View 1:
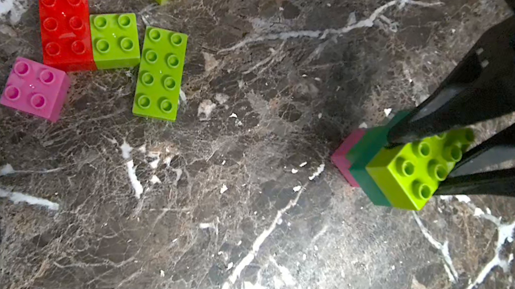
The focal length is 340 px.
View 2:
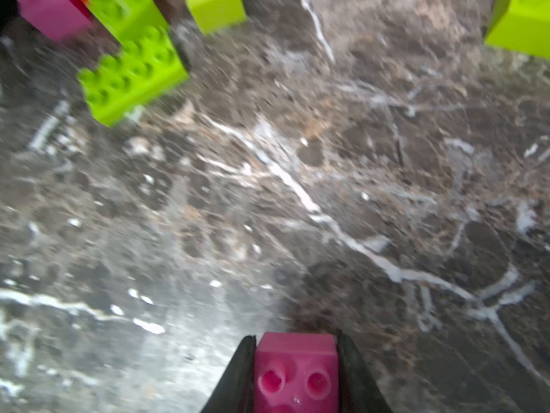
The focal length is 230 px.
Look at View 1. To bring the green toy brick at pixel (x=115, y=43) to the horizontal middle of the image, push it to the right.
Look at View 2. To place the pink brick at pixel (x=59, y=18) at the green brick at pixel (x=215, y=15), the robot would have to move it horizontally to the right in the image.
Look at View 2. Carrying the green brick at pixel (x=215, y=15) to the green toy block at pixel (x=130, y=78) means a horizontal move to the left in the frame.
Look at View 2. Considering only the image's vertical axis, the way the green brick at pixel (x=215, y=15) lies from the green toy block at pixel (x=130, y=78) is up.
